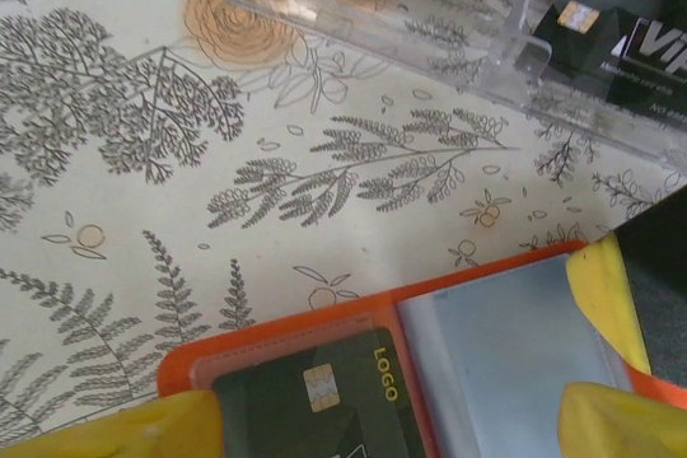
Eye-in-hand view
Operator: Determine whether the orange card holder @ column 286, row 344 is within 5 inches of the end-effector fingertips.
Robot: yes
